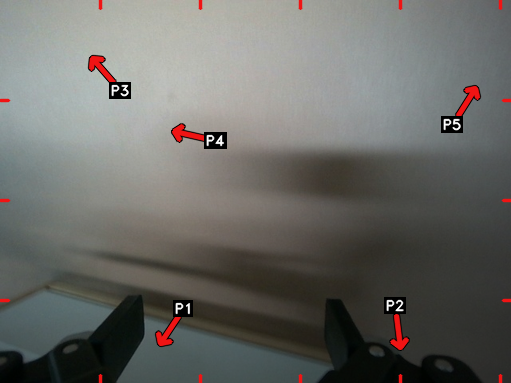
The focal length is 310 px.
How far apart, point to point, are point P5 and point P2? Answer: 17.2 cm.
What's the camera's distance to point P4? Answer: 24.4 cm.
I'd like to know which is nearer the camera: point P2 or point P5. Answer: Point P5.
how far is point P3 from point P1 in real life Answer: 24.2 cm.
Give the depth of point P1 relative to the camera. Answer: 23.5 cm.
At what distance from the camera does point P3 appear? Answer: 26.1 cm.
